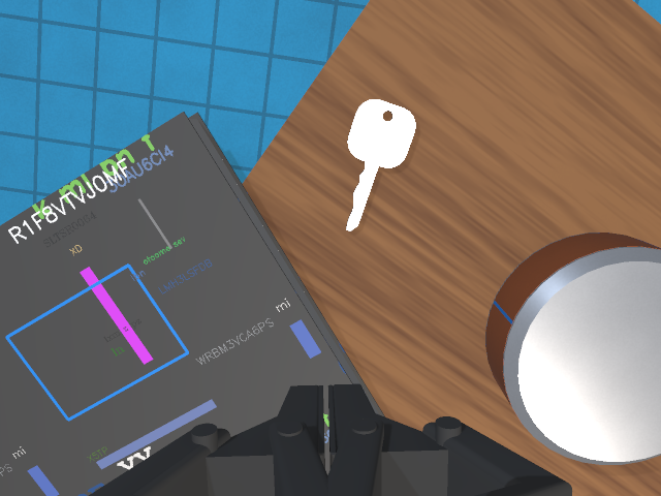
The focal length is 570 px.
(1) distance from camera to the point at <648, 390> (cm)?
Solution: 20 cm.
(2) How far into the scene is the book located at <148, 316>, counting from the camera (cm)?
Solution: 22 cm.
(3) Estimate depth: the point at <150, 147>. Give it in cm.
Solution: 20 cm.
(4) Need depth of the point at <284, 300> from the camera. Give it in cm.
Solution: 21 cm.
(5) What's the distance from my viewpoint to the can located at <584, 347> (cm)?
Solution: 20 cm.
